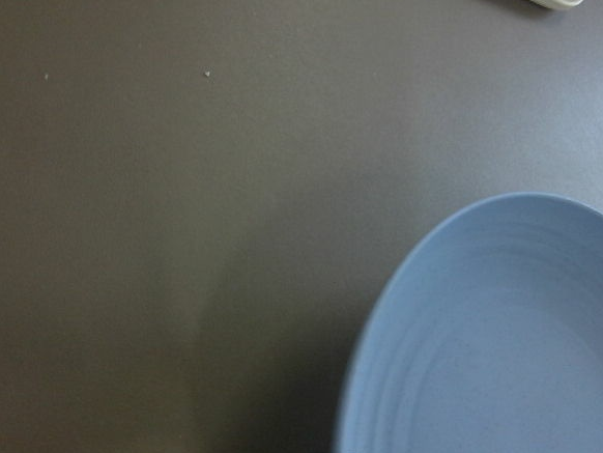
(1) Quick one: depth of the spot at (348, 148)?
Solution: 24.4 cm from the camera.
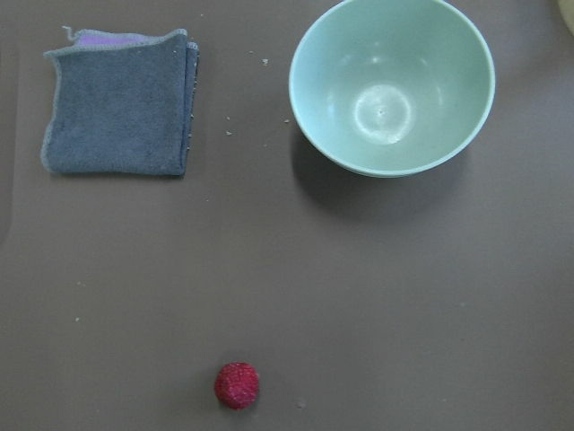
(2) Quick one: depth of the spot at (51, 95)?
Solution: 37.7 cm from the camera.
